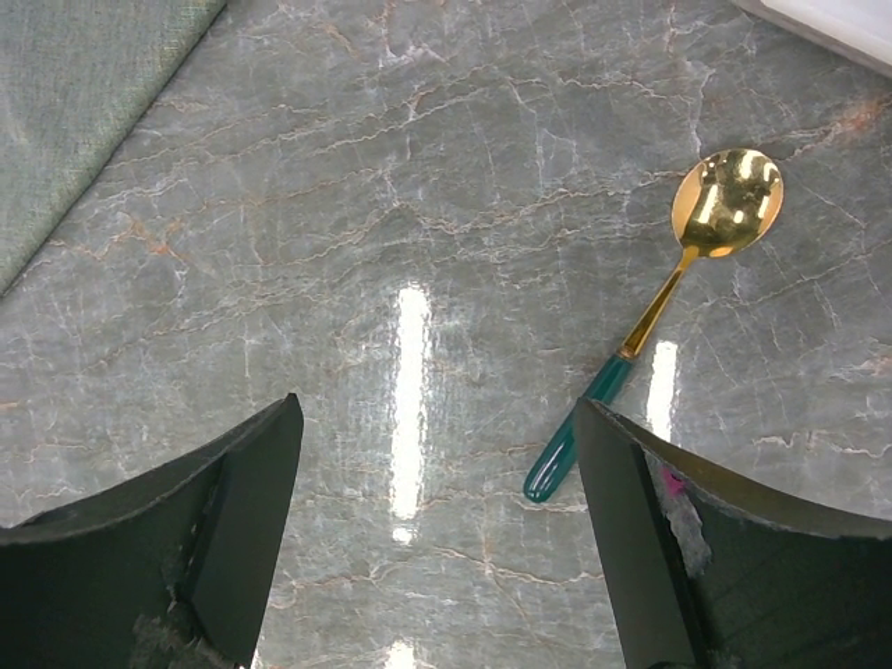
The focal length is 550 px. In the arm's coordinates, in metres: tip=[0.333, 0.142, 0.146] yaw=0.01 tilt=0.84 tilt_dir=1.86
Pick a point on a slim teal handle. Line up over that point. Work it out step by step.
Slim teal handle: at (555, 460)
Going straight down, the gripper lands at: (516, 360)
Offset right in the image ≈ 0.021 m
Offset up in the image ≈ -0.047 m
Image right, in the arm's axes = (cos(yaw), sin(yaw)) = (cos(0.01), sin(0.01)) = (1.000, 0.010)
Image up, in the arm's axes = (-sin(yaw), cos(yaw)) = (-0.010, 1.000)
Move = offset right × image right + offset up × image up = 0.021 × (1.000, 0.010) + (-0.047) × (-0.010, 1.000) = (0.021, -0.047) m
Target = tip + move = (0.333, 0.142) + (0.021, -0.047) = (0.354, 0.095) m
Distance to move = √(0.021² + (-0.047)²) = 0.051 m
Lined up to begin with (within 0.02 m)? 0.051 ≥ 0.02, so no
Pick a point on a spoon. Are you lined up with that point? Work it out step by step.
Spoon: at (729, 198)
Going straight down, the gripper lands at: (516, 360)
Offset right in the image ≈ 0.091 m
Offset up in the image ≈ 0.071 m
Image right, in the arm's axes = (cos(yaw), sin(yaw)) = (cos(0.01), sin(0.01)) = (1.000, 0.010)
Image up, in the arm's axes = (-sin(yaw), cos(yaw)) = (-0.010, 1.000)
Move = offset right × image right + offset up × image up = 0.091 × (1.000, 0.010) + 0.071 × (-0.010, 1.000) = (0.090, 0.072) m
Target = tip + move = (0.333, 0.142) + (0.090, 0.072) = (0.423, 0.214) m
Distance to move = √(0.090² + 0.072²) = 0.115 m
Lined up (within 0.02 m)? 0.115 ≥ 0.02, so no
